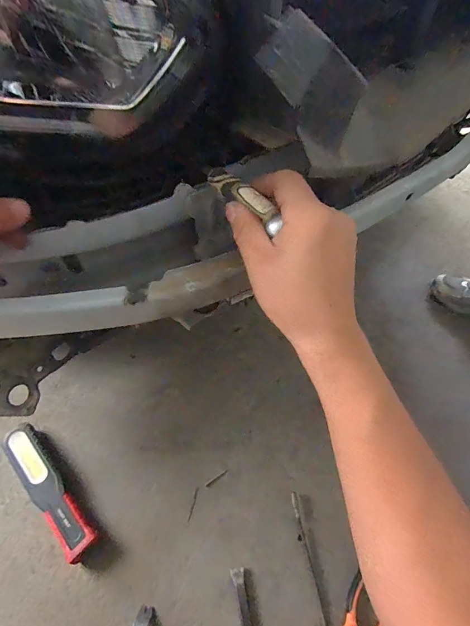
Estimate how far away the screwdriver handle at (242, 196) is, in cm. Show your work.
Edge pixels: (209, 170), (281, 228)
Actual size ≈ 7.0 cm
Size in pixels = sqrt((281 - 209)^2 + (228 - 170)^2) = 92 px
Focal length ≈ 310 px
Distance = focal length * actual size / size in pixels = 310 * 7.0 / 92 = 23.6 cm
